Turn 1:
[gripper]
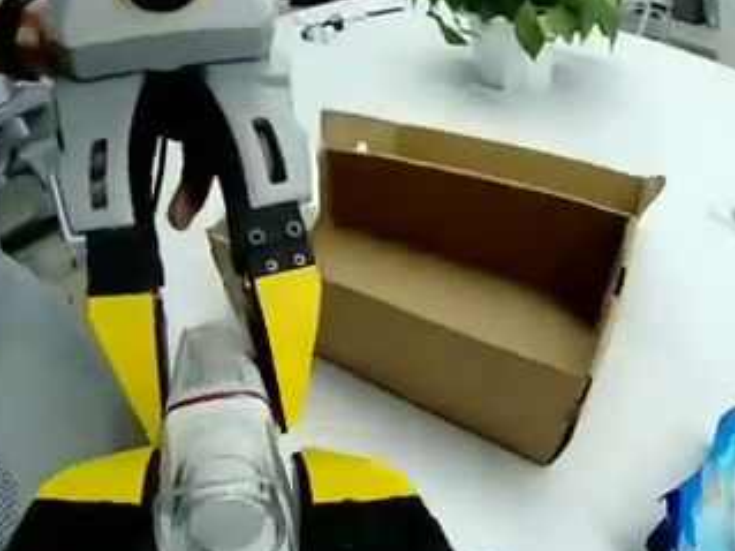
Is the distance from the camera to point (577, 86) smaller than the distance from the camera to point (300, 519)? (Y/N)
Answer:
N
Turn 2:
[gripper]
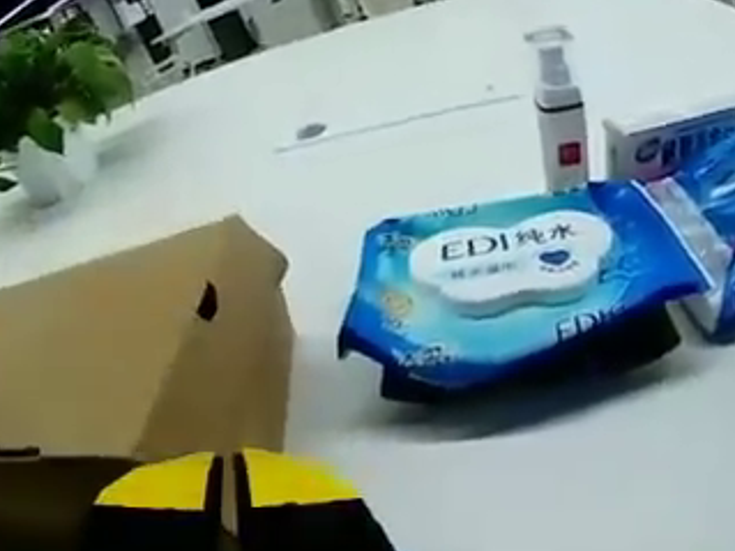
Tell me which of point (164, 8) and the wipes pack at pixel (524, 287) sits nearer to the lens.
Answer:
the wipes pack at pixel (524, 287)
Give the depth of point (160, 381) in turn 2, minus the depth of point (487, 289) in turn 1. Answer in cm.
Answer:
-25.8 centimetres
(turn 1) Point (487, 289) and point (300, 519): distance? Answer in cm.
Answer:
33.8 centimetres
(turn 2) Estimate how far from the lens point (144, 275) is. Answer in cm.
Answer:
20.3 centimetres
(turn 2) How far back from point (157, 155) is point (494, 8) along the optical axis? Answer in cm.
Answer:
10.2 centimetres
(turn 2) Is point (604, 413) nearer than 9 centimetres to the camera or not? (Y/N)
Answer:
N
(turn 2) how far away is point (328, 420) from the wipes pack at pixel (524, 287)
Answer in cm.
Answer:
11.7 centimetres
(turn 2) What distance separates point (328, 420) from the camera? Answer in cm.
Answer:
24.5 centimetres
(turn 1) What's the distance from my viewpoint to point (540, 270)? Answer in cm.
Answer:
38.8 centimetres
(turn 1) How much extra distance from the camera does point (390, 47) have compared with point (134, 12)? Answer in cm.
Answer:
89.5 centimetres
